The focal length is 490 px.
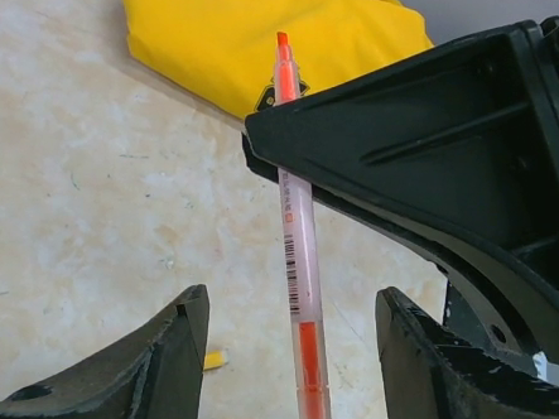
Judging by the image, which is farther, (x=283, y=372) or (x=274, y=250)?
(x=274, y=250)

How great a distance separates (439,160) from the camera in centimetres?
14.4

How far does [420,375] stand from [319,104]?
0.08 m

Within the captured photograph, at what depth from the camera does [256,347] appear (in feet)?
1.30

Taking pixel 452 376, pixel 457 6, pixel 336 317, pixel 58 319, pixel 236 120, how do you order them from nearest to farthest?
pixel 452 376 → pixel 58 319 → pixel 336 317 → pixel 236 120 → pixel 457 6

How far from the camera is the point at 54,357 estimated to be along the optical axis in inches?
13.27

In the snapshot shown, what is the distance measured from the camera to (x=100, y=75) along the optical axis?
458mm

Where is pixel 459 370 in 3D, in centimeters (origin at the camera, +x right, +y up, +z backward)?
(3.2, -2.8, -8.5)

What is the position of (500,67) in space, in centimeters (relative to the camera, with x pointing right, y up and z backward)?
(6.3, 4.0, -14.0)

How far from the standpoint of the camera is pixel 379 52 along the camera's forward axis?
1.718 feet

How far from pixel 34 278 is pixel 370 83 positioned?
0.31 metres

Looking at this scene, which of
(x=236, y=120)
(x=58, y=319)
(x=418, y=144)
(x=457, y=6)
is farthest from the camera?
(x=457, y=6)

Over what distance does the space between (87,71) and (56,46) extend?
1.40 inches

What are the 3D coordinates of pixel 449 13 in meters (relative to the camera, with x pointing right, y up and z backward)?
(0.237, 0.272, -0.690)

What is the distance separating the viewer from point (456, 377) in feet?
0.27

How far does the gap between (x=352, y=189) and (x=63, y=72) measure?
0.39 metres

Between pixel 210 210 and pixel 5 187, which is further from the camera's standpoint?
pixel 210 210

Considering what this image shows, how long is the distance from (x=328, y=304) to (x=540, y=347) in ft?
0.98

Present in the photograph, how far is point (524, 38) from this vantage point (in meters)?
0.13

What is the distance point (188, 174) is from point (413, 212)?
328 millimetres

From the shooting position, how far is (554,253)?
135mm

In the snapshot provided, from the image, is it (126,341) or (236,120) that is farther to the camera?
(236,120)

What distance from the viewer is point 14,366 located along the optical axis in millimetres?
326
